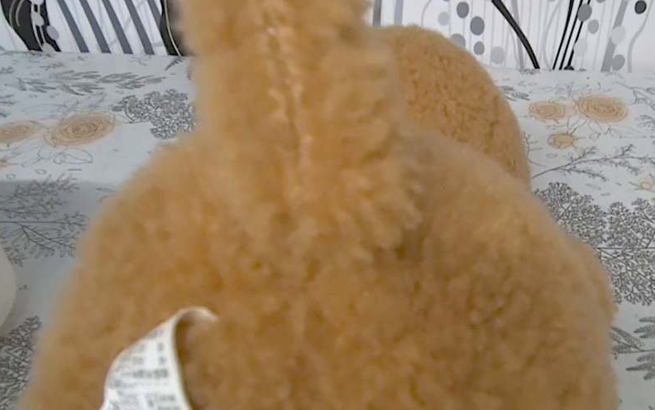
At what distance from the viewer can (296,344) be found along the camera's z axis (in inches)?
3.75

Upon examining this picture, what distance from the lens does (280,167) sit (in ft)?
0.30

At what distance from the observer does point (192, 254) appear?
108mm

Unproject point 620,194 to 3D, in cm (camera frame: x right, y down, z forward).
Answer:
(17.8, -0.8, 30.8)

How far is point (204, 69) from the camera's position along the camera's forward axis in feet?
0.32

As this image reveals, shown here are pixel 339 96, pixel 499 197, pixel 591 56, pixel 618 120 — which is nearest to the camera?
pixel 339 96

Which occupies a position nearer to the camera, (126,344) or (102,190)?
(126,344)

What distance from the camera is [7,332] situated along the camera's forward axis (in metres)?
0.29

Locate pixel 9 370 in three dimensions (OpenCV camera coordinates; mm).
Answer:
(-126, 66, 275)

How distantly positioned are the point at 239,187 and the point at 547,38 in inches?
17.01

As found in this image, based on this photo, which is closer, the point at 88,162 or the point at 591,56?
the point at 88,162

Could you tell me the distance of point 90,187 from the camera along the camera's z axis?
1.254 ft

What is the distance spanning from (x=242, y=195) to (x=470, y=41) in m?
0.42

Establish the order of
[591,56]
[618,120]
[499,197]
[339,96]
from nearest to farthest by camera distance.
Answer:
[339,96], [499,197], [618,120], [591,56]

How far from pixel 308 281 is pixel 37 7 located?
1.736 ft

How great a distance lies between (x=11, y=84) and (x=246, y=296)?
46.9 cm

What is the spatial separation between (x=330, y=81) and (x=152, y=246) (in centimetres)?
4.8

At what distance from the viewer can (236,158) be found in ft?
0.31

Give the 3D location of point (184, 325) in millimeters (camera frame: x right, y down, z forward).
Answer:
(-22, 19, 100)

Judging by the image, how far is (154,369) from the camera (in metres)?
0.10

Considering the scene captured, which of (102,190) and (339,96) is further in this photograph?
(102,190)

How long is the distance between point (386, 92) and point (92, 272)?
0.235ft

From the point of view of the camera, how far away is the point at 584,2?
435mm
